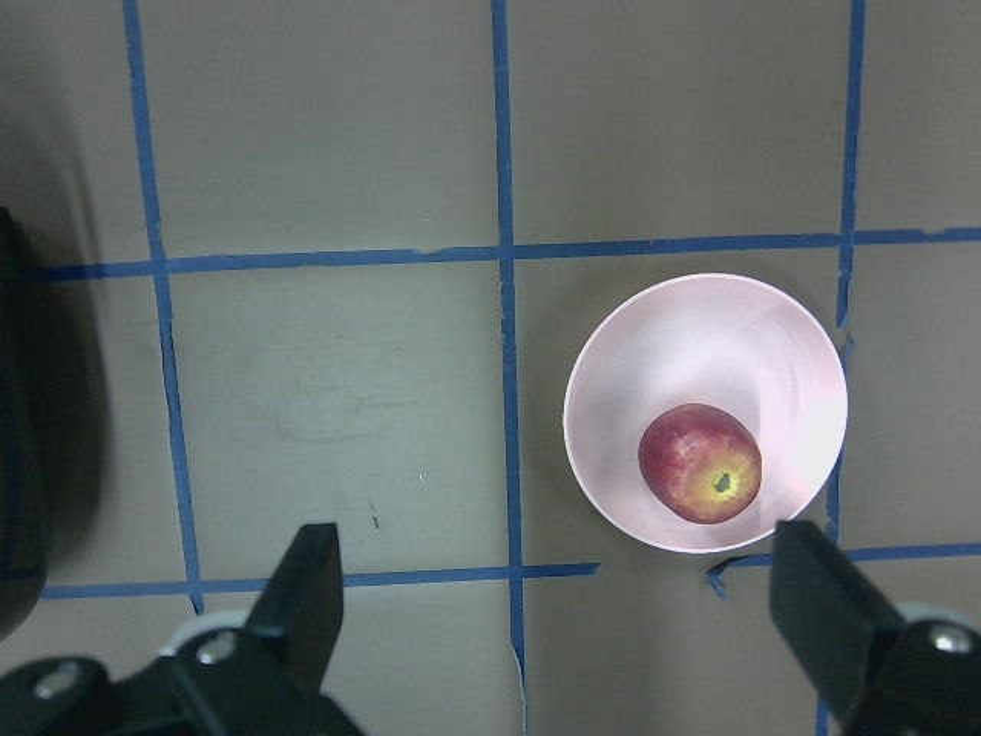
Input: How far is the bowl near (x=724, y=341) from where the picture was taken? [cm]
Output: 50.8 cm
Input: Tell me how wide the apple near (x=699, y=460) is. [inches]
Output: 3.1 in
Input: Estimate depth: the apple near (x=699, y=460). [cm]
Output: 45.1 cm
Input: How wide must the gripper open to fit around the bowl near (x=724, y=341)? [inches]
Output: 7.7 in
